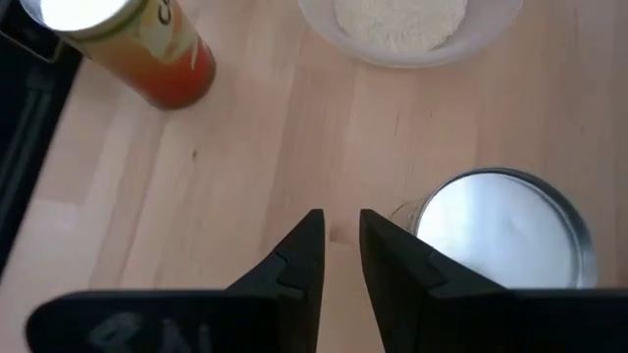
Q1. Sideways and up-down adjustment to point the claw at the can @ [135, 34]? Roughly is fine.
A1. left by 11 cm, then up by 7 cm

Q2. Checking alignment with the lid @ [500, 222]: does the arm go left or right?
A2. right

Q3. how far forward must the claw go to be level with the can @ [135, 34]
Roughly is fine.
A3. ~9 cm

